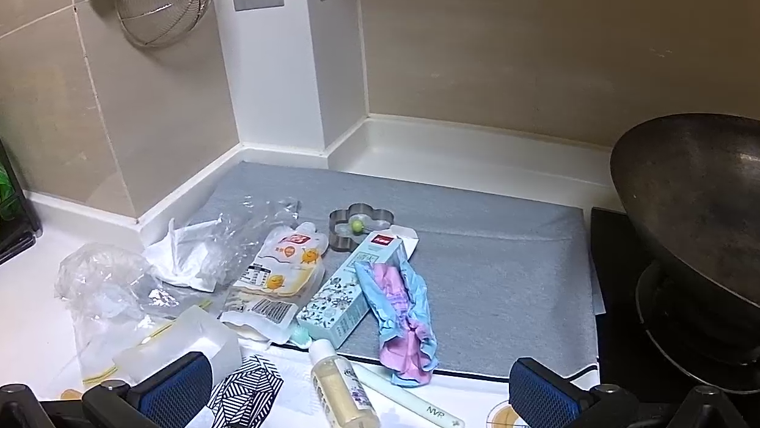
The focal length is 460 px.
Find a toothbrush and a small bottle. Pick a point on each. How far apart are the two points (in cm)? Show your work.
Toothbrush: pixel (410, 399), depth ~ 36.1 cm
Small bottle: pixel (343, 399), depth ~ 34.1 cm
Offset across the image ~ 5.4 cm
Depth offset = 36.1 - 34.1 = 2.0 cm
Distance = sqrt(offset across the image**2 + depth offset**2) = sqrt(5.4**2 + 2.0**2) = 5.8 cm
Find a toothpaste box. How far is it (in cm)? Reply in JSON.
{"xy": [355, 295], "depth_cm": 42.8}
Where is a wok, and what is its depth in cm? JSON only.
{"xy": [746, 222], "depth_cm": 39.7}
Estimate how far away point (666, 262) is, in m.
0.285
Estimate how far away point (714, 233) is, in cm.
40.3
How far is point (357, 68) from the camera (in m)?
0.665
